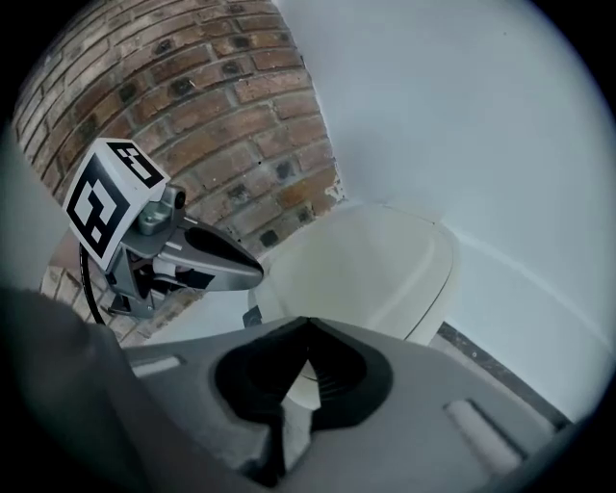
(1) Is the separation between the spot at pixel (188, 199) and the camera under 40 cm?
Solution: yes
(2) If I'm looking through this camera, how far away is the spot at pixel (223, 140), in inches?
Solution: The depth is 8.2 in.
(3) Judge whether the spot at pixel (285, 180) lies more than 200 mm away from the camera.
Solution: yes
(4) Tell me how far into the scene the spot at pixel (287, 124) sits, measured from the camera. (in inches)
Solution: 9.9 in or so.
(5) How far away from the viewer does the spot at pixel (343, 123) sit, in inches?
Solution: Maybe 10.1 in.
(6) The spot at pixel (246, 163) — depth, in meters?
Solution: Depth: 0.251 m.
